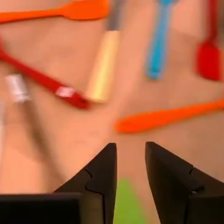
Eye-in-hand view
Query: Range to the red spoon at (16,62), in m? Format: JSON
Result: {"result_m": 0.251}
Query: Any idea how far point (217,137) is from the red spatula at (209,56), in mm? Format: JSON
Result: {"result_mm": 114}
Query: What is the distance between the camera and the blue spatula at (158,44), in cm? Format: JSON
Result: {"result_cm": 28.0}
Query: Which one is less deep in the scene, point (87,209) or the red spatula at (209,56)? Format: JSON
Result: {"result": "point (87,209)"}
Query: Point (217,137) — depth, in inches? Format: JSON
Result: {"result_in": 9.2}
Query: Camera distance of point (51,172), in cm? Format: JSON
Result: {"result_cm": 20.9}
